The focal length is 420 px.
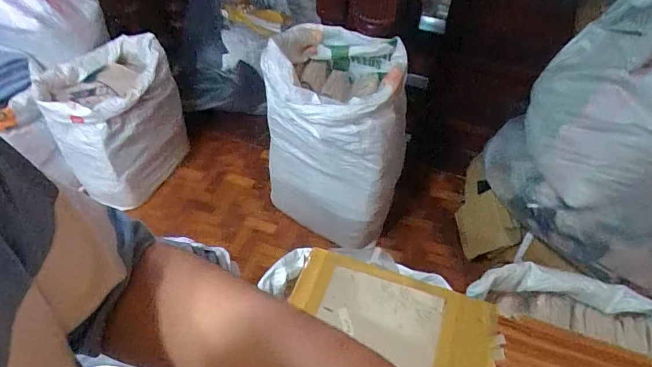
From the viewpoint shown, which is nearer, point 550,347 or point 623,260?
point 550,347

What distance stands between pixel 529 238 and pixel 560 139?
31.9 centimetres

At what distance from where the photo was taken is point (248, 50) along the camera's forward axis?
1659mm

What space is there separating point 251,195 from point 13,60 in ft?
2.985

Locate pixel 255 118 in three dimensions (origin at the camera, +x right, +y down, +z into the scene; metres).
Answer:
(-0.311, -0.288, 1.847)

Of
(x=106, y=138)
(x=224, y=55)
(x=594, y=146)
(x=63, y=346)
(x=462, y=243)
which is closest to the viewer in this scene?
(x=63, y=346)

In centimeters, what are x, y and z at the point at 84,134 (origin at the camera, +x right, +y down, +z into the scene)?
(-77.9, -16.0, 134.7)

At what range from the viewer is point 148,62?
143.6cm

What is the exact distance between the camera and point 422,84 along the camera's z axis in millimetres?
1948

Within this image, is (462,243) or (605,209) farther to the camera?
(462,243)

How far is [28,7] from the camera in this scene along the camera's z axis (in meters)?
1.257

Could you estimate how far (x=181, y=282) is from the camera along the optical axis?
31.1 cm

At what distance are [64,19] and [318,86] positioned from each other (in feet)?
2.746

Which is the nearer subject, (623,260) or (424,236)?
(623,260)

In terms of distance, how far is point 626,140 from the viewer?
104.0 centimetres

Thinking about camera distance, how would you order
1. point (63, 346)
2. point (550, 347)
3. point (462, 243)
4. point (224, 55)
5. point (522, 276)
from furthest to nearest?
point (224, 55) → point (462, 243) → point (522, 276) → point (550, 347) → point (63, 346)

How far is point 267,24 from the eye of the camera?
1779mm

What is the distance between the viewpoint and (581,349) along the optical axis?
0.526 m

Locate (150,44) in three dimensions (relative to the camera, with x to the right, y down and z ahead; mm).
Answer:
(-596, -474, 1420)

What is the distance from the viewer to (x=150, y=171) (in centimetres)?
166.2

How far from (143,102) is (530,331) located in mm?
1283

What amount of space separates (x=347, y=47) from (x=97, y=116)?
0.781 meters

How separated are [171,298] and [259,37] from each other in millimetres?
1462
